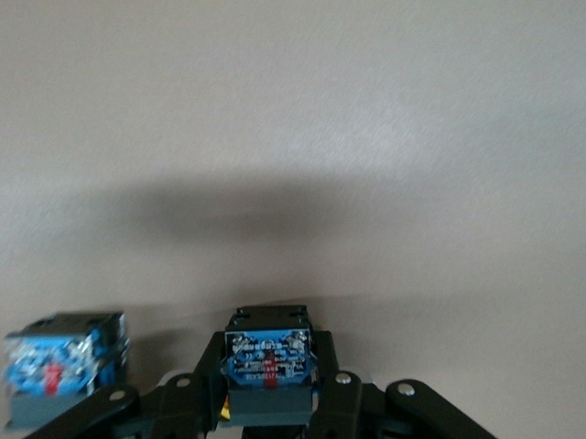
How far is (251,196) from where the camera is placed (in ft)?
0.521

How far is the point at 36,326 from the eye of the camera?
0.514 feet

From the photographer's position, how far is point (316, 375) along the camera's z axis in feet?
0.468

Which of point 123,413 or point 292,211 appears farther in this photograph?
point 292,211

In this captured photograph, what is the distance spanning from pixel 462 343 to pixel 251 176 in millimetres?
125

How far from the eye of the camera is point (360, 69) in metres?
0.153

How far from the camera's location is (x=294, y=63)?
153 millimetres

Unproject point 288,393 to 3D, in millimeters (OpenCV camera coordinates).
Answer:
(-3, 68, 138)

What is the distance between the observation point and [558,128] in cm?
15.5

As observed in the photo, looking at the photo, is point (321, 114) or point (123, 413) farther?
point (321, 114)

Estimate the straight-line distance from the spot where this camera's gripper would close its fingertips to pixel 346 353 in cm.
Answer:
3.5

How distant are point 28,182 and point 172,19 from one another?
0.097m

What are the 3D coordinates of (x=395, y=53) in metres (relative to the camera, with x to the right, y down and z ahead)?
(0.043, -0.072, 0.152)

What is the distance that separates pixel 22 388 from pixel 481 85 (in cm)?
23.1

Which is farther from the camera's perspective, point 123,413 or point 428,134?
point 428,134

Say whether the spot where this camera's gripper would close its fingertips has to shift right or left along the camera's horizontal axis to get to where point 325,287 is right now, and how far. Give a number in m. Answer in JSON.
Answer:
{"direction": "right", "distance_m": 0.025}

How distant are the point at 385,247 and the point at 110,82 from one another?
141mm

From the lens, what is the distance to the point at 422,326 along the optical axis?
0.164 metres

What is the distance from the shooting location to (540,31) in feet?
0.495

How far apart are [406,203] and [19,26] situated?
7.24 inches

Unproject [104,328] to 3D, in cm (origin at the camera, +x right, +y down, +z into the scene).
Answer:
(-8.5, 4.8, 15.7)

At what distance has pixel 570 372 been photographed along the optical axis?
6.51 inches

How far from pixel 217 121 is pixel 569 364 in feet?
0.648

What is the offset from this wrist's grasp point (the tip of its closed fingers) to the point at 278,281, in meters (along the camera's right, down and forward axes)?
(0.003, -0.032, -0.001)

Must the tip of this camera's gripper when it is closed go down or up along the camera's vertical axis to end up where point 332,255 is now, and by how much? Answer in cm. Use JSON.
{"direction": "up", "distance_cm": 4.4}
